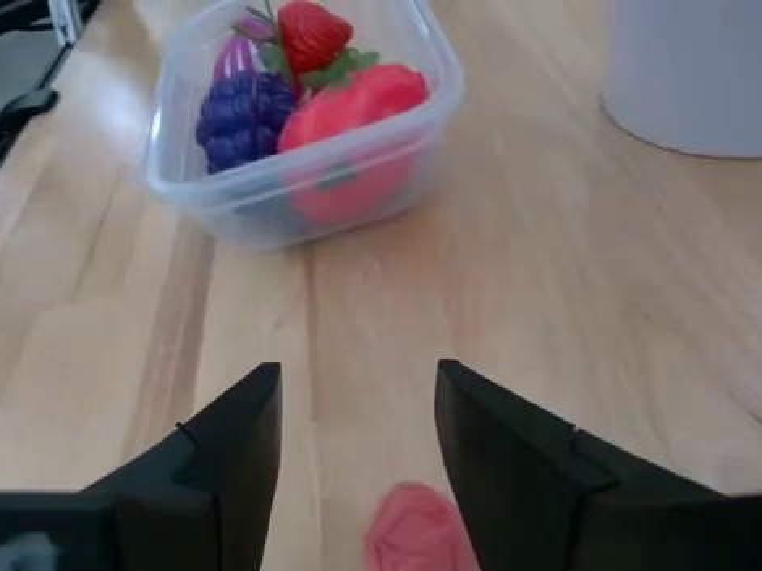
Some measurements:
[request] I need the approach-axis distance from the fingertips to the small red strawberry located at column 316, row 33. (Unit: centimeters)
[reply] I'd say 16.9 centimeters.
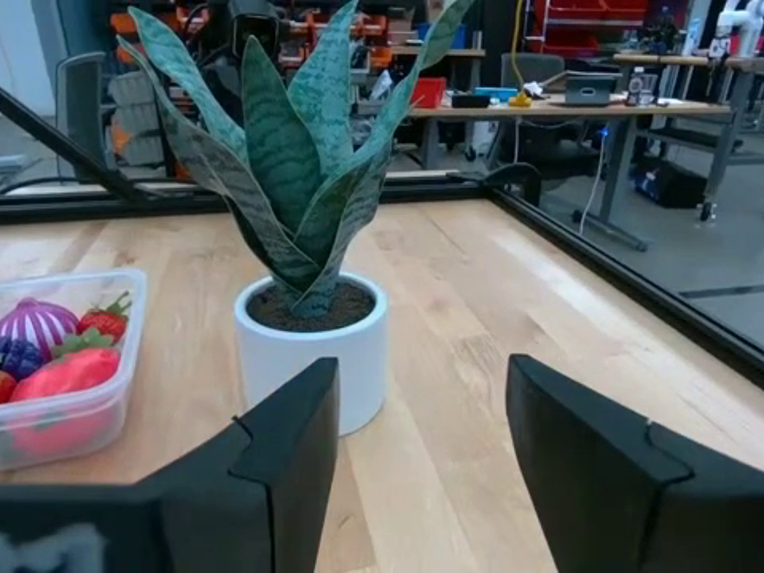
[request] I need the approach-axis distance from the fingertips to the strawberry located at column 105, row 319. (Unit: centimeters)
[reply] I'd say 24.0 centimeters.
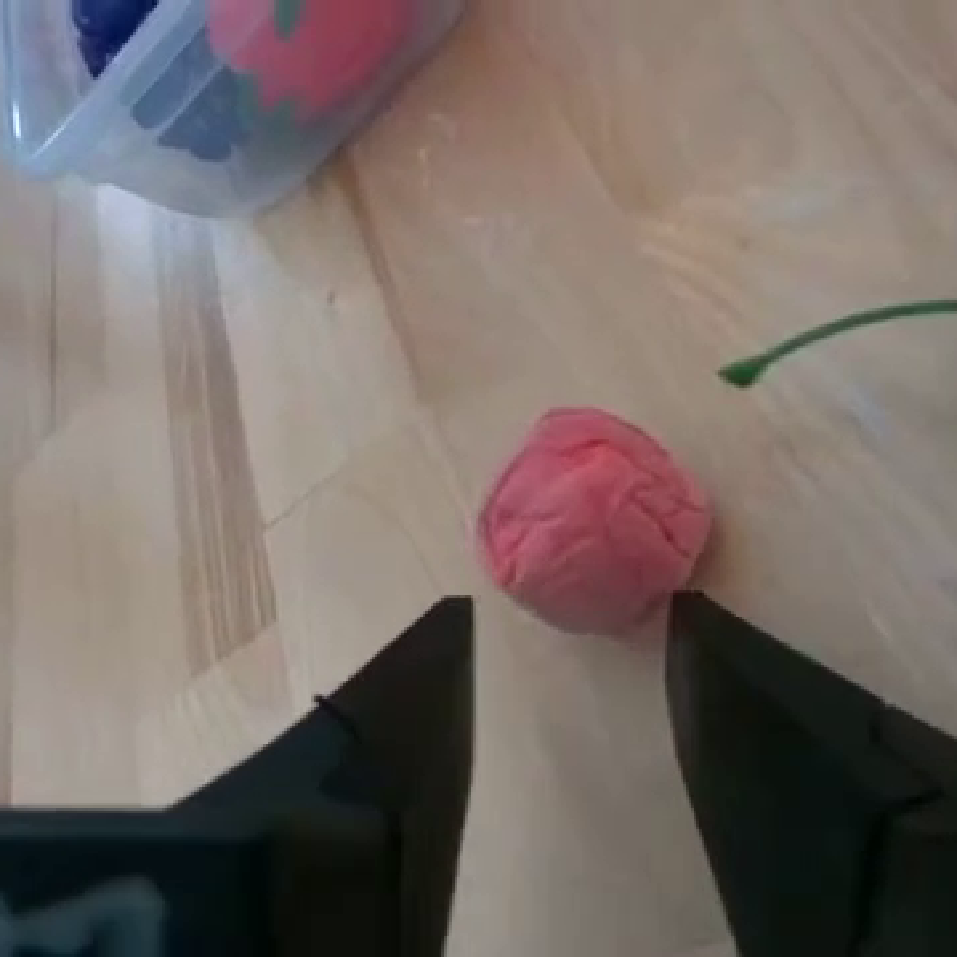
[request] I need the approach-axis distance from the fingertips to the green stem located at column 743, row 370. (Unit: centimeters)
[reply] I'd say 2.5 centimeters.
